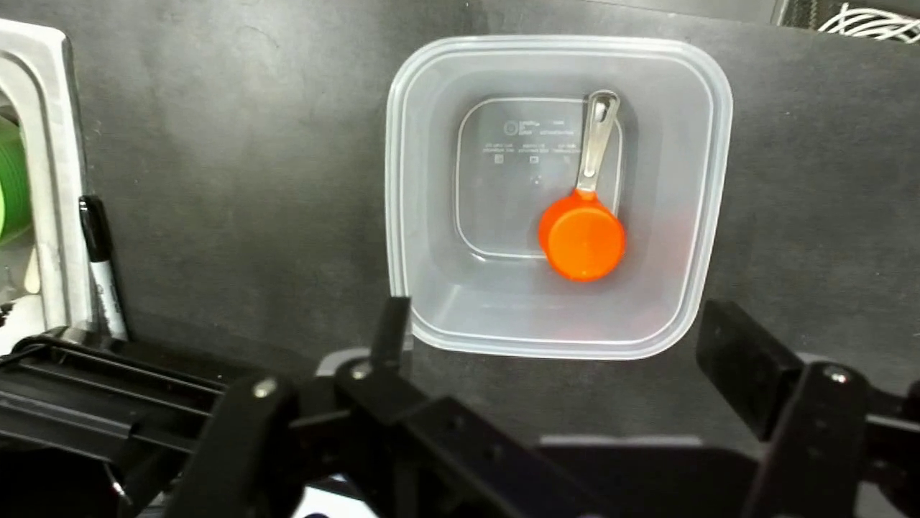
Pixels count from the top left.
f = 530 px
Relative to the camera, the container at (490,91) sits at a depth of 35.2 cm.
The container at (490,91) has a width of 17.5 cm.
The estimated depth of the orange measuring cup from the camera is 33.7 cm.
